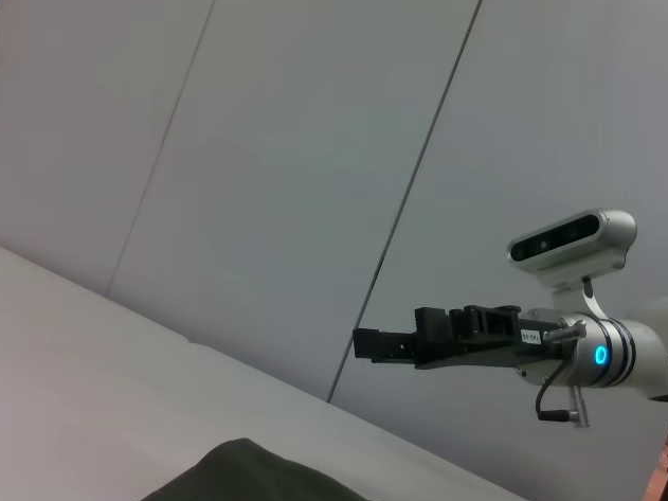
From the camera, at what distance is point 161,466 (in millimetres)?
474

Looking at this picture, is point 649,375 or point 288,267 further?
point 288,267

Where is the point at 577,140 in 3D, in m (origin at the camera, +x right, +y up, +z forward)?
(0.309, 0.140, 0.830)

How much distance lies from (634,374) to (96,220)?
2.719 ft

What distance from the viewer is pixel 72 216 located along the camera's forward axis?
3.404 ft

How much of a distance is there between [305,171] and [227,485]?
1.977 ft

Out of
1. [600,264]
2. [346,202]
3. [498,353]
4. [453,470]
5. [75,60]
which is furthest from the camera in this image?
[75,60]

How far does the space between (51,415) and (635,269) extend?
2.177 ft

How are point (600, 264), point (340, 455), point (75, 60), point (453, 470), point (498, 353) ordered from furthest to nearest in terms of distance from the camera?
point (75, 60) → point (453, 470) → point (340, 455) → point (600, 264) → point (498, 353)

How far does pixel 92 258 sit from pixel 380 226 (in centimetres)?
46.6

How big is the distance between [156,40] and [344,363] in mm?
585

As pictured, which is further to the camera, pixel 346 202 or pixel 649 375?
pixel 346 202

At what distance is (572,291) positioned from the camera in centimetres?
47.6

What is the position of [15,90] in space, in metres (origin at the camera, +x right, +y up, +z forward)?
(-0.532, 0.267, 1.083)

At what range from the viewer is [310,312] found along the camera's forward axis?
2.995ft

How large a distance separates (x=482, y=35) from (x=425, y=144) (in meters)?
0.16

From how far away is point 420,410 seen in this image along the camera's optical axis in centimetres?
85.4

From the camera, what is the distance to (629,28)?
2.711 ft

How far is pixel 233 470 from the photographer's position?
0.40 meters

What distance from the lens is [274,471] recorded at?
42.2cm

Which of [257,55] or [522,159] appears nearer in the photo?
[522,159]

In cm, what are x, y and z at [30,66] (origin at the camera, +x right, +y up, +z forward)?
(-50.5, 30.7, 108.0)

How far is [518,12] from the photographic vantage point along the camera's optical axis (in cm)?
86.8
